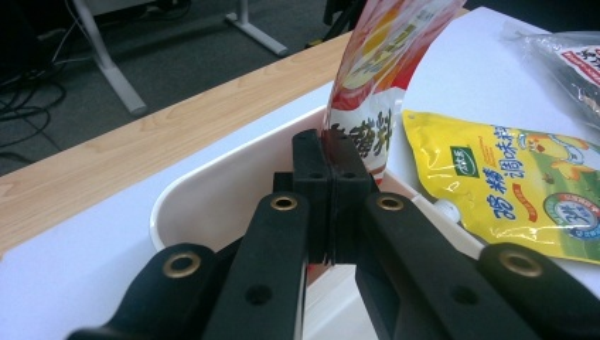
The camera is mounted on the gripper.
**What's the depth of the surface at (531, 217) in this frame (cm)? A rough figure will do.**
around 24 cm

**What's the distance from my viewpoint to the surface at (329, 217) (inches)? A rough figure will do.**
around 4 in

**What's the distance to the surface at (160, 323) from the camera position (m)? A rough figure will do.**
around 0.05 m

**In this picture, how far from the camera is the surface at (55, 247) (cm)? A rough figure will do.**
around 21 cm

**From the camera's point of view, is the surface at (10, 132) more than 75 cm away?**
yes

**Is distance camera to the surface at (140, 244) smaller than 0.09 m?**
no

